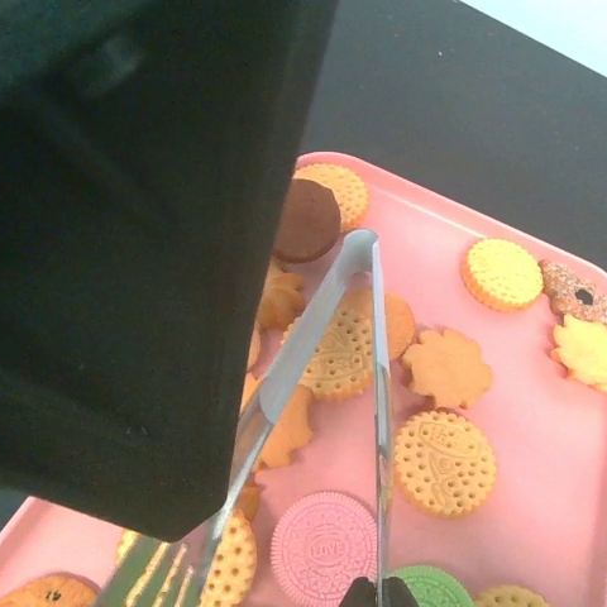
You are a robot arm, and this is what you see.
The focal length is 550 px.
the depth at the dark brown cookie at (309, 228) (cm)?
Close to 28.2cm.
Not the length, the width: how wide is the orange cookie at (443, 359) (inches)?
Somewhere near 1.6in.
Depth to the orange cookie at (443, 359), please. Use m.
It's roughly 0.263m from the lens.
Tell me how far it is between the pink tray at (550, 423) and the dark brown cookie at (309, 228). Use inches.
Approximately 6.1in.
